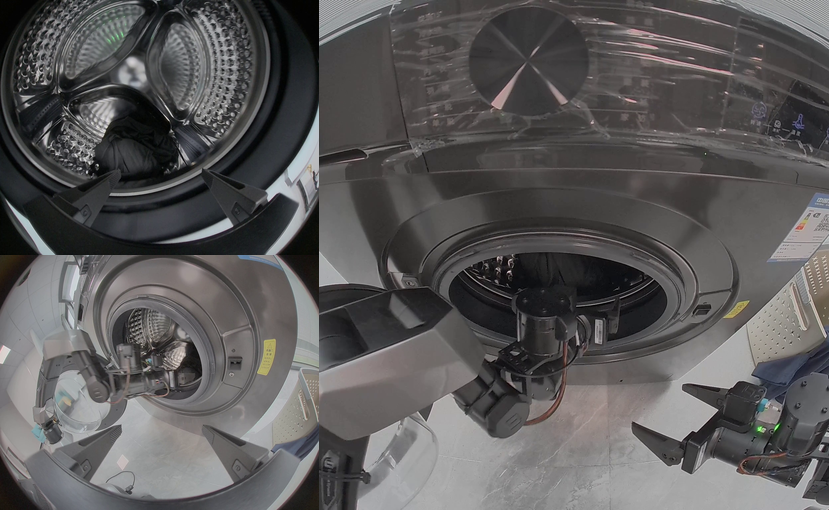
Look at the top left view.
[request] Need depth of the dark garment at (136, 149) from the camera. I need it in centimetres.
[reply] 22.4 centimetres.
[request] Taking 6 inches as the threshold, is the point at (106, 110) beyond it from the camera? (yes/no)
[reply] Yes.
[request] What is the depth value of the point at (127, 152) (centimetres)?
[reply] 21.3 centimetres.
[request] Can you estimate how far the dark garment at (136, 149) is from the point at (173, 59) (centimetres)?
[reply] 27.5 centimetres.
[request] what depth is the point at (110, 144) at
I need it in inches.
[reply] 8.3 inches.
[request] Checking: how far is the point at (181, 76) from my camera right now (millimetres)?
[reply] 238 millimetres.
